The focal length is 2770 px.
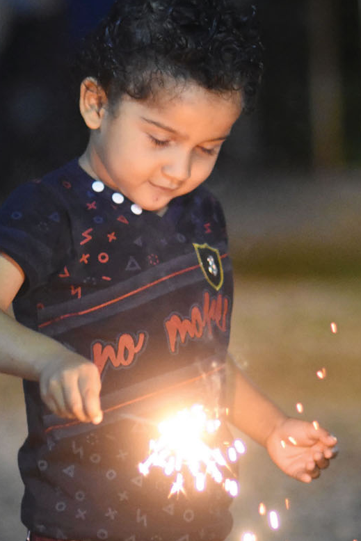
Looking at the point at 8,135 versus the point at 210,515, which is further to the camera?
the point at 8,135

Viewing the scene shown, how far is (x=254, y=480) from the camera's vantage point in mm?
9545

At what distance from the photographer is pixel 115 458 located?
405 centimetres

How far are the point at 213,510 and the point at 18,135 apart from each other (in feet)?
53.6

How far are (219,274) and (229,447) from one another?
27cm

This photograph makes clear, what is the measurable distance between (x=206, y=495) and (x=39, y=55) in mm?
15244

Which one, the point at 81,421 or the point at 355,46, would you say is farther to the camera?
the point at 355,46

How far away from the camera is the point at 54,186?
161 inches

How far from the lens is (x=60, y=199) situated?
407 centimetres

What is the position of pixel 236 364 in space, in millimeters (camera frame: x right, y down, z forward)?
(92, 154, 4542)

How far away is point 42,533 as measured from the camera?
409cm

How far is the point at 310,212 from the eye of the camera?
2051 centimetres

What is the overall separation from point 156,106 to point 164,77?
4cm

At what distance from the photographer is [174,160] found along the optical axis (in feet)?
12.9

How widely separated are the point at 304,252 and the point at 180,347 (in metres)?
13.4

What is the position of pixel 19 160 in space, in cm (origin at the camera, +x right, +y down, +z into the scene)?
(-123, -84, 2109)

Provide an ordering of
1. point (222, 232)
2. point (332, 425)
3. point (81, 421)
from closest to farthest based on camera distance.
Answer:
point (81, 421) < point (222, 232) < point (332, 425)

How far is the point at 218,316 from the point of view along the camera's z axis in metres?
4.23

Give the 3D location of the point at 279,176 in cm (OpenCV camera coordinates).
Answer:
(87, -82, 2421)

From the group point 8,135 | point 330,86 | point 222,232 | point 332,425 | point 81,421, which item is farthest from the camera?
point 330,86

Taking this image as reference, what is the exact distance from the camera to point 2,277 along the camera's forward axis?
12.8 feet

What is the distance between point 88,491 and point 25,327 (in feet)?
1.36

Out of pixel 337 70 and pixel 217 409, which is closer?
pixel 217 409
